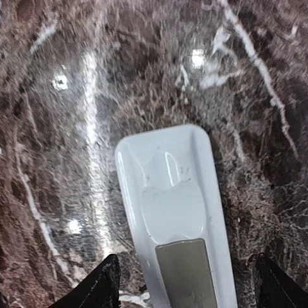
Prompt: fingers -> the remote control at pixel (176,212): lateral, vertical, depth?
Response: Left: 0.5cm / up: 1.9cm / forward: 1.7cm.

